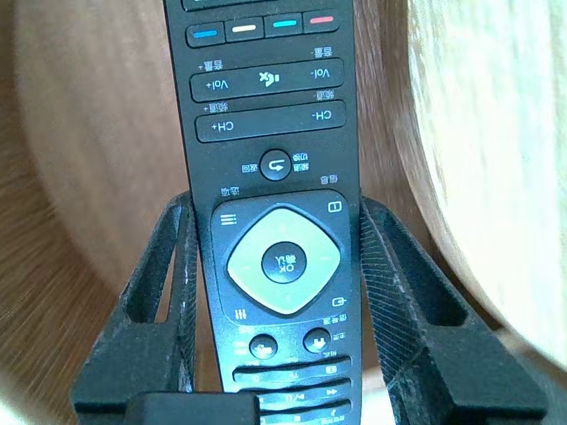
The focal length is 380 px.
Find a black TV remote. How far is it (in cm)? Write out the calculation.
Position in the image: (265, 55)
Opposite edges: (196, 214), (358, 208)
Size in pixels = sqrt((358 - 196)^2 + (214 - 208)^2) = 162 px
True size ≈ 4.7 cm
Depth = focal length * true size / size in pixels = 380 * 4.7 / 162 = 11.0 cm
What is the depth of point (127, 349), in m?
0.07
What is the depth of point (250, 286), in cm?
11.3
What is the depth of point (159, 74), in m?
0.21
